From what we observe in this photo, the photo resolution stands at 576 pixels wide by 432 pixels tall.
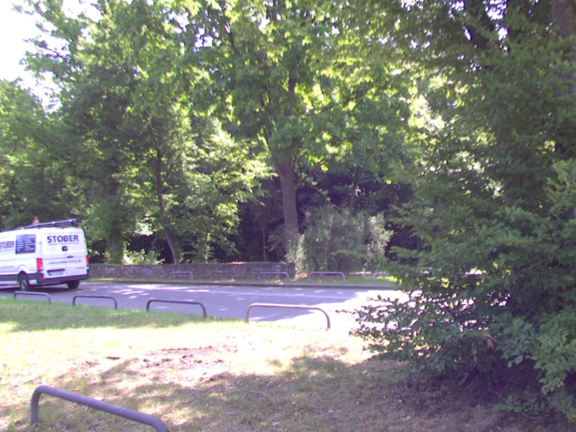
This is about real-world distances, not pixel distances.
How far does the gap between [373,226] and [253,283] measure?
5.79 m

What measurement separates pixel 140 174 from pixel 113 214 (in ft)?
8.69

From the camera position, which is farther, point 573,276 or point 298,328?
point 298,328

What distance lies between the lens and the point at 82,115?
29.9 meters

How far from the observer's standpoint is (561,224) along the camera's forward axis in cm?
454

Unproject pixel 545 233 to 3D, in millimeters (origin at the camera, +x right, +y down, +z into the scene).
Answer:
(2048, 132, 4636)

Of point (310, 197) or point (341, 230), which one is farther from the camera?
point (310, 197)

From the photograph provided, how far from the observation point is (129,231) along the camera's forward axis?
111ft

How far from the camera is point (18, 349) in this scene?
27.4ft

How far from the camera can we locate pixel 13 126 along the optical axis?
32609 millimetres

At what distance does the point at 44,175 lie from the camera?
132 ft

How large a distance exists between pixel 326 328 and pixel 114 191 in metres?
31.3

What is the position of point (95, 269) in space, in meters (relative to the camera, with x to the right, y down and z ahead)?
(-6.95, 1.92, 21.91)

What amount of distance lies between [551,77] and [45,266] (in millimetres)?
19771

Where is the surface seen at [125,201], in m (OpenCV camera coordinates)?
(-9.10, -0.79, 34.10)

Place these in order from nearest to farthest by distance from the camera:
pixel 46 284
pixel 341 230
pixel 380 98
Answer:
pixel 380 98, pixel 46 284, pixel 341 230

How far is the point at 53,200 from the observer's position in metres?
40.9

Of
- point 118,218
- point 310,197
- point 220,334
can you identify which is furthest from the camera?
point 310,197

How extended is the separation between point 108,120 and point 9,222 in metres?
15.5

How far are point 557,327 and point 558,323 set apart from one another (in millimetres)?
41

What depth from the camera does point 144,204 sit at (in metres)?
32.5

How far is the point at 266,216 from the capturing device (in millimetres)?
39013
